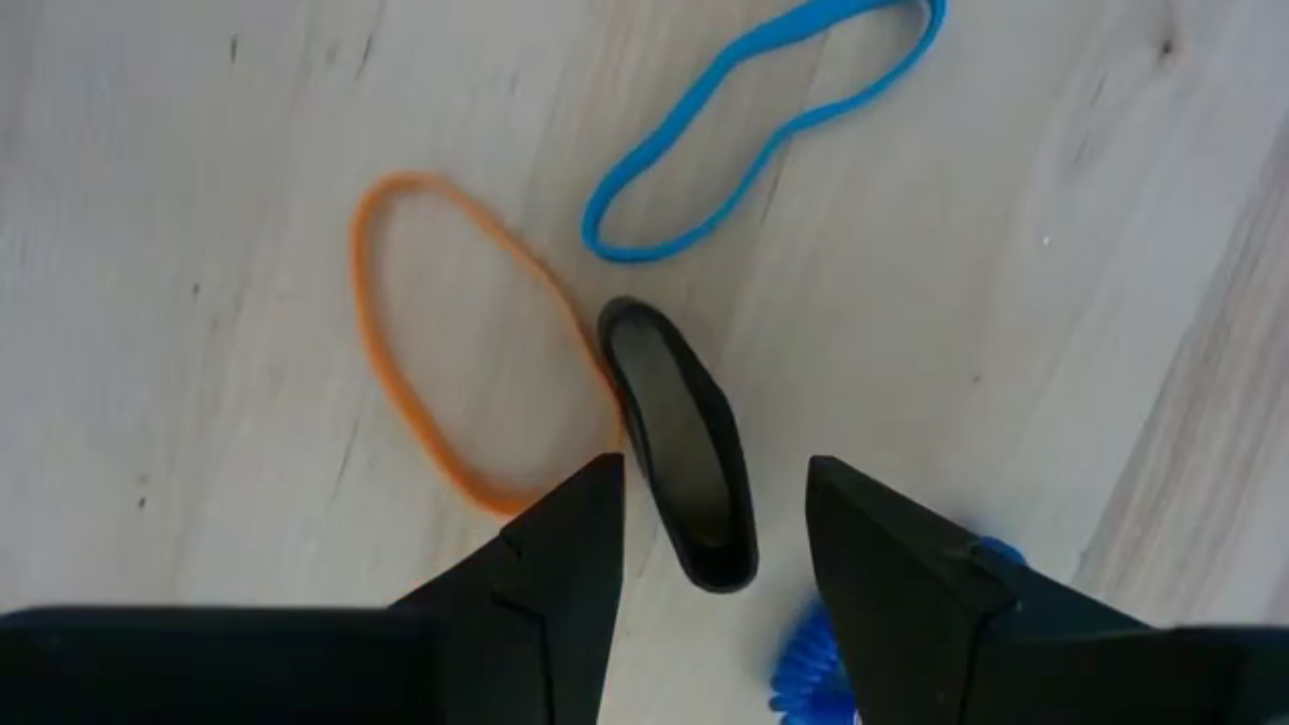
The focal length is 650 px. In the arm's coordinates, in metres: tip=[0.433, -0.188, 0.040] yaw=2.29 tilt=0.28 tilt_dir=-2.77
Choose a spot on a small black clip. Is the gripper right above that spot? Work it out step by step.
Small black clip: at (675, 454)
Going straight down, the gripper lands at: (690, 453)
Offset right in the picture ≈ -0.003 m
Offset up in the picture ≈ 0.000 m
Picture right, in the arm's axes = (cos(yaw), sin(yaw)) = (cos(2.29), sin(2.29)) = (-0.659, 0.752)
Picture up, in the arm's axes = (-sin(yaw), cos(yaw)) = (-0.752, -0.659)
Move = offset right * picture right + offset up * picture up = -0.003 * (-0.659, 0.752) + 0.000 * (-0.752, -0.659) = (0.002, -0.002) m
Goal = tip + move = (0.433, -0.188) + (0.002, -0.002) = (0.435, -0.190) m
Length of the move = sqrt(0.002^2 + (-0.002)^2) = 0.003 m
Lined up (within 0.02 m)? 0.003 < 0.02, so yes
